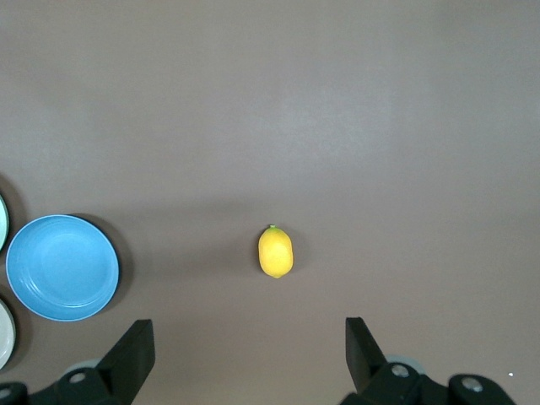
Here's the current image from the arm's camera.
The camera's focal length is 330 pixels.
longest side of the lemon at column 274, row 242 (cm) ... 9.1
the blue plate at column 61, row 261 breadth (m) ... 0.198
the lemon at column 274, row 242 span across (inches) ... 2.2
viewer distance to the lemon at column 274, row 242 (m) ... 0.553
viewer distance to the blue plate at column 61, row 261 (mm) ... 597
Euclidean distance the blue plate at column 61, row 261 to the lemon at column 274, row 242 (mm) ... 398
